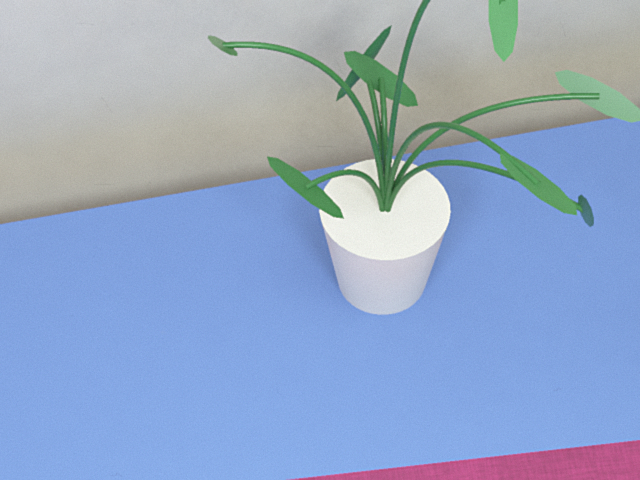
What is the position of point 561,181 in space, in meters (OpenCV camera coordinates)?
(0.172, -0.042, 1.373)

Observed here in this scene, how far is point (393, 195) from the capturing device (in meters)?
1.24

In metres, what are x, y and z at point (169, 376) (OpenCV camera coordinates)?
(-0.099, 0.090, 1.270)

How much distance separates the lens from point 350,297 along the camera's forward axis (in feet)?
4.26

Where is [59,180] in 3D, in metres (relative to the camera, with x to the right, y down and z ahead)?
(-0.192, -0.044, 1.425)

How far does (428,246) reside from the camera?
124.0 centimetres

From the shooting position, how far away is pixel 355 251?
1.24m

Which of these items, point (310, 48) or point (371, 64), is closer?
point (371, 64)

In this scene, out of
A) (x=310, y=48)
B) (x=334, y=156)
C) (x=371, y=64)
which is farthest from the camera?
(x=334, y=156)

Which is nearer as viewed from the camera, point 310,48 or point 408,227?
point 408,227

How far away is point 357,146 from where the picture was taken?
1.47m

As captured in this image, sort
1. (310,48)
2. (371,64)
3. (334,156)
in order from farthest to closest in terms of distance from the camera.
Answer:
(334,156) → (310,48) → (371,64)

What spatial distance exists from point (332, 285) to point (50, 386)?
20.3 cm

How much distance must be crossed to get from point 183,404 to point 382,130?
220mm

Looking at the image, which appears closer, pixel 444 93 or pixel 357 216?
pixel 357 216

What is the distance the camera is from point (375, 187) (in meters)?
1.23

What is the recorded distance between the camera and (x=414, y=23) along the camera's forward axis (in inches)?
43.02

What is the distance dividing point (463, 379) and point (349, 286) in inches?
3.84

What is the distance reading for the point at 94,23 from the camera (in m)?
1.31

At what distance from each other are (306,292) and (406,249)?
0.338ft

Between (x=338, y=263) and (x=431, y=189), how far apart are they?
3.08 inches

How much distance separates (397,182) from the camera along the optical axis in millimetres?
1235

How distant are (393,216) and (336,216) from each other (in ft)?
0.28
